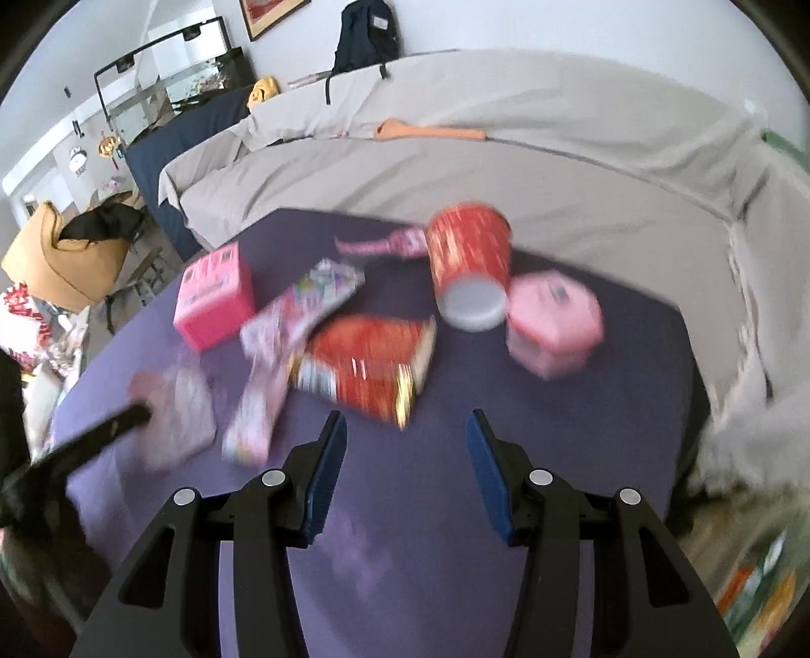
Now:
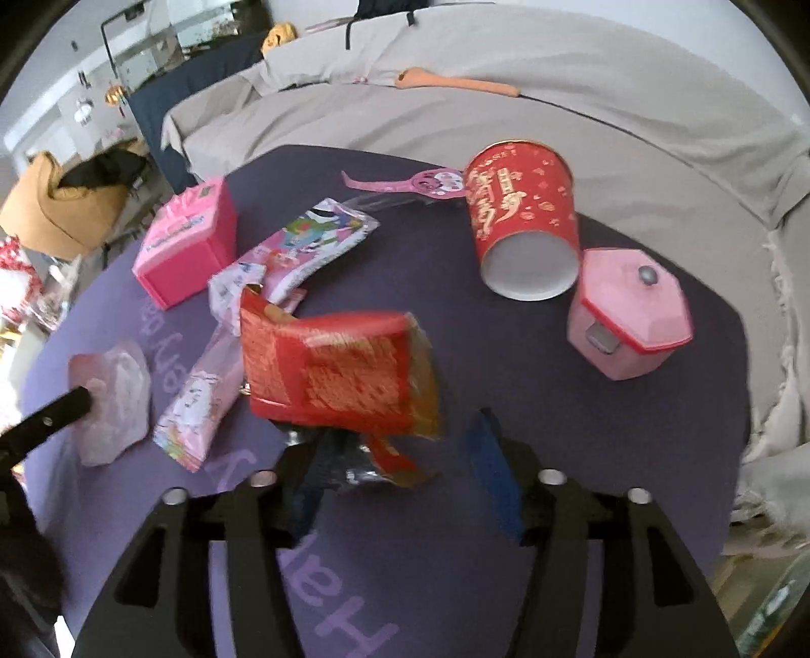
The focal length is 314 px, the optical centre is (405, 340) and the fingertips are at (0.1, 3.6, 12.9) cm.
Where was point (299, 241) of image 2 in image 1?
[307, 295]
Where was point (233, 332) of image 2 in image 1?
[268, 365]
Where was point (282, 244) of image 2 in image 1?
[294, 298]
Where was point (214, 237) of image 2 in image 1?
[241, 294]
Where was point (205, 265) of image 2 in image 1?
[234, 316]
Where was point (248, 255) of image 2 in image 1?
[267, 308]
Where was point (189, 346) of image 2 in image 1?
[230, 378]
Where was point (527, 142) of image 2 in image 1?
[468, 203]
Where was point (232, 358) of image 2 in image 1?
[269, 382]
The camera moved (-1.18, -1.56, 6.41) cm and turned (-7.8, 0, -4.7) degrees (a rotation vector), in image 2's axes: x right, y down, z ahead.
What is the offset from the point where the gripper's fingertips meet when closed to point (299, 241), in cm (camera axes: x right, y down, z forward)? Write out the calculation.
Match in image 1: (307, 295)
Lens distortion: too large to triangulate
Depth by eye ≈ 18.9 cm
Right of the camera ≈ -6.9 cm
Down from the camera ≈ -6.4 cm
From the fingertips = (right, down, depth) − fingertips = (-6.9, -6.4, 18.9) − (0.1, 3.6, 12.9) = (-7.0, -10.0, 6.0) cm
Would closing now pinch that exact spot? no
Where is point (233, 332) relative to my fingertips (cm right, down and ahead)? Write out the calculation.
Match in image 1: (268, 365)
Lens distortion: too large to triangulate
Depth by eye ≈ 14.9 cm
Right of the camera ≈ -9.2 cm
Down from the camera ≈ -0.4 cm
From the fingertips = (right, down, depth) − fingertips = (-9.2, -0.4, 14.9) − (0.1, 3.6, 12.9) = (-9.3, -4.0, 2.0) cm
Would closing now pinch that exact spot? no
